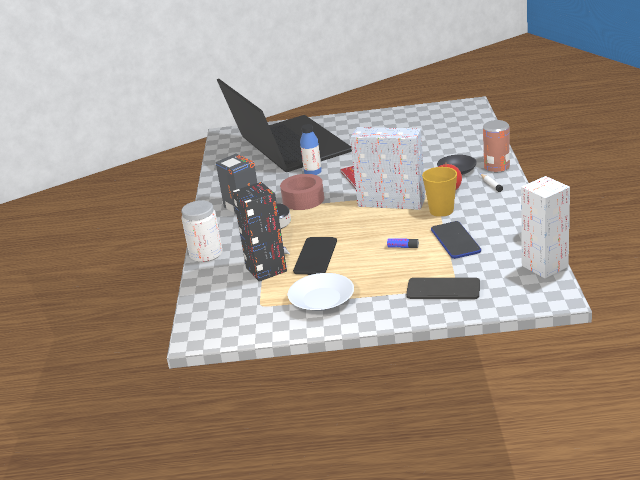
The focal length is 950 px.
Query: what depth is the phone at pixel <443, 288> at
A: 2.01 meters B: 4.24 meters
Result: A
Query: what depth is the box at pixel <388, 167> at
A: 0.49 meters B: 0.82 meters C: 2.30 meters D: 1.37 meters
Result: C
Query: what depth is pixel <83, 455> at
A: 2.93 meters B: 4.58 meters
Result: A
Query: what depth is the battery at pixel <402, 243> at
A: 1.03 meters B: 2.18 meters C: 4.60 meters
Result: B
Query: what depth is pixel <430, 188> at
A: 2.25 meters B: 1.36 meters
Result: A
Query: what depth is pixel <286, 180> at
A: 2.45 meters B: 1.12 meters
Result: A
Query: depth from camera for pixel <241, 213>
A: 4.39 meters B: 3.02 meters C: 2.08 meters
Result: C
